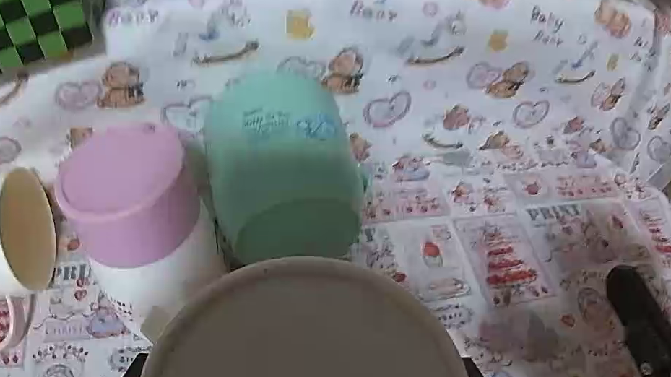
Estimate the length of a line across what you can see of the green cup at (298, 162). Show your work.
Physical span ≈ 8.1 cm
Opposite edges: (207, 176), (353, 155)
Span in pixels = √((353 - 207)² + (176 - 155)²) = 148 px
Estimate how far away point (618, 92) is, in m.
0.31
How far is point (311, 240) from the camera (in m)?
0.25
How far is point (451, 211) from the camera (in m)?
0.31
